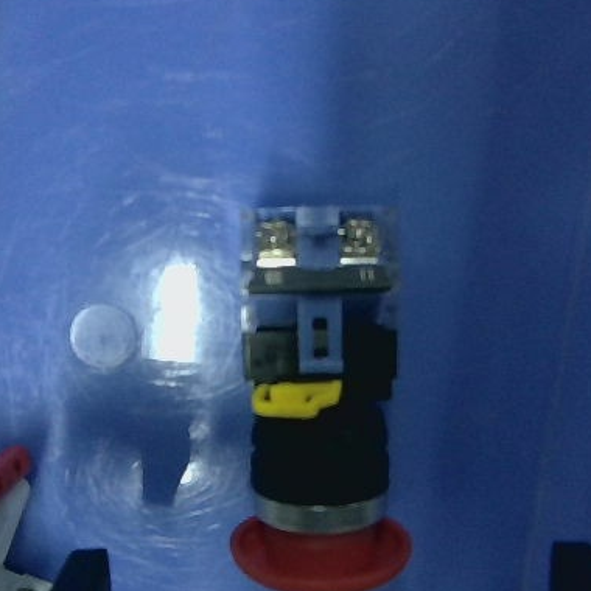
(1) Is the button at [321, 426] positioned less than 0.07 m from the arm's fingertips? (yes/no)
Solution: Yes
